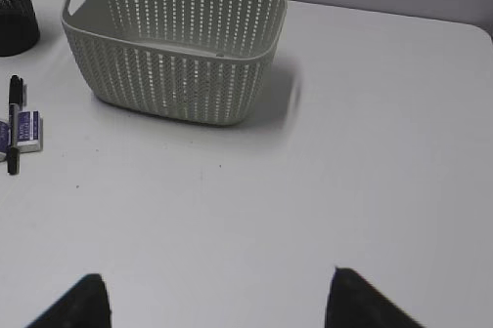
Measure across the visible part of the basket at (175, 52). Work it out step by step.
Actual size ≈ 18.7 cm
Opposite edges: (75, 59), (272, 59)
Size in pixels = 272 − 75 = 197 px
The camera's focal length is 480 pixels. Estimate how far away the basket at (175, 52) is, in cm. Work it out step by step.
Distance = focal length × actual size ÷ size in pixels = 480 × 18.7 ÷ 197 = 45.6 cm
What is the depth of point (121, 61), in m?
0.44
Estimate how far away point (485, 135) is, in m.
0.50
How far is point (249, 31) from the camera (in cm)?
54.2
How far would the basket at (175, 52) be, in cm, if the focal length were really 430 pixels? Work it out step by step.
Distance = focal length × actual size ÷ size in pixels = 430 × 18.7 ÷ 197 = 40.8 cm
